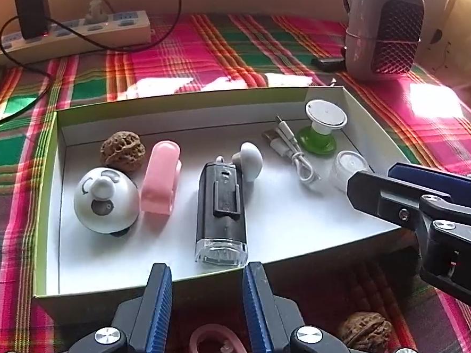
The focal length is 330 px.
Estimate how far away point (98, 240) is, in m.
0.19
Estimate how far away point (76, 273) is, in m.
0.17
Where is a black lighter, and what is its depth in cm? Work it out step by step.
Location: (221, 232)
Edge pixels: (198, 212), (244, 212)
Size in the image = 244 - 198 = 46 px
Real size ≈ 2.6 cm
Distance = focal length * real size / size in the image = 330 * 2.6 / 46 = 18.7 cm
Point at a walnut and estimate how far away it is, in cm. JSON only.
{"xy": [366, 333], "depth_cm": 13.5}
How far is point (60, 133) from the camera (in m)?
0.23
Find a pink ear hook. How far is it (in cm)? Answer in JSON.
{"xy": [219, 333], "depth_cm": 14.1}
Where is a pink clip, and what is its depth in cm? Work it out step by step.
Location: (159, 184)
Edge pixels: (145, 173), (178, 180)
Size in the image = sqrt((178 - 145)^2 + (180 - 173)^2) = 34 px
Real size ≈ 2.1 cm
Distance = focal length * real size / size in the image = 330 * 2.1 / 34 = 20.4 cm
